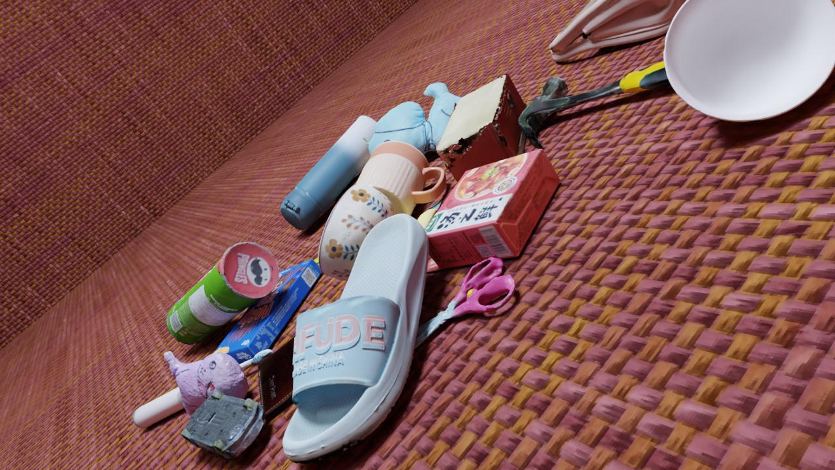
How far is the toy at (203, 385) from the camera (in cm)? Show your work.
Opposite edges: (176, 384), (239, 364)
Real size across the line of sight ≈ 7.2 cm
Size in pixels = √((239 - 176)² + (384 - 364)²) = 66 px
Focal length ≈ 600 px
Depth = focal length × real size / size in pixels = 600 × 7.2 / 66 = 65.5 cm
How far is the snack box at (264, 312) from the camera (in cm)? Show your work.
Opposite edges: (312, 259), (234, 359)
Real size across the line of sight ≈ 16.1 cm
Size in pixels = √((312 - 234)² + (359 - 259)²) = 127 px
Depth = focal length × real size / size in pixels = 600 × 16.1 / 127 = 76.1 cm
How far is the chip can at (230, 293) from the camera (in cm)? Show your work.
Opposite edges: (167, 328), (272, 254)
Real size across the line of sight ≈ 17.1 cm
Size in pixels = √((272 - 167)² + (328 - 254)²) = 128 px
Depth = focal length × real size / size in pixels = 600 × 17.1 / 128 = 80.2 cm
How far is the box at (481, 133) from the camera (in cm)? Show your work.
Opposite edges: (437, 152), (526, 104)
Real size across the line of sight ≈ 12.6 cm
Size in pixels = √((526 - 437)² + (152 - 104)²) = 101 px
Depth = focal length × real size / size in pixels = 600 × 12.6 / 101 = 74.9 cm
